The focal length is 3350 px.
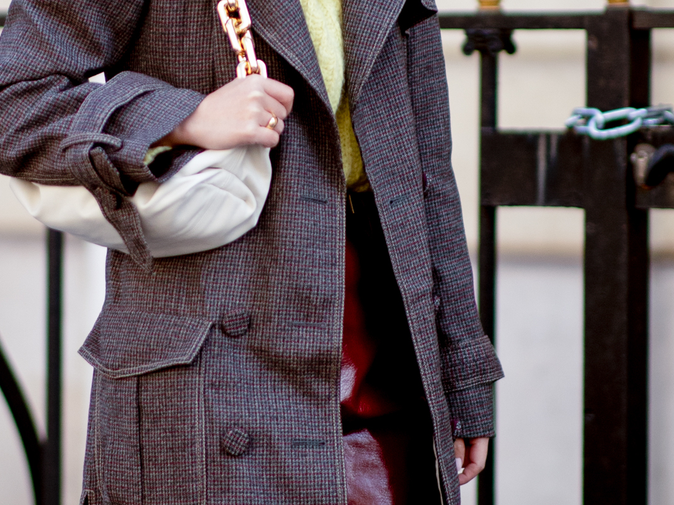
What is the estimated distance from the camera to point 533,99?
922cm

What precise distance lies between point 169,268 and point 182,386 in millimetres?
196

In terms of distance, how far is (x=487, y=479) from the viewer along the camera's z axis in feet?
21.0

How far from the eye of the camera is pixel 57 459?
22.8 ft

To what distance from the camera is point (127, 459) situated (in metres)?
4.46

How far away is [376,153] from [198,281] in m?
0.35

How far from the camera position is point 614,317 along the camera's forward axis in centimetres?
627

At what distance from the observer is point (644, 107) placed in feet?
20.6

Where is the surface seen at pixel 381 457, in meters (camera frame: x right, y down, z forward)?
(0.06, 0.29, 4.69)

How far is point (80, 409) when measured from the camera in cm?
979

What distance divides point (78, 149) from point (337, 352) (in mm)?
480

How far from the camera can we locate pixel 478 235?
6.93 meters

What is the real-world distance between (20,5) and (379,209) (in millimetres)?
569

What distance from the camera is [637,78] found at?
6301 millimetres

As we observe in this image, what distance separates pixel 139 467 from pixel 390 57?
2.43 ft

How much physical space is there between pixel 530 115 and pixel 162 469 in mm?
4914

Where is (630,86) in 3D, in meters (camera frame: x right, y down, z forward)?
(0.55, -0.31, 6.27)

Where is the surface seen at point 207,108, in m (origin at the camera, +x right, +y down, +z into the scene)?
(-0.17, -0.19, 4.32)
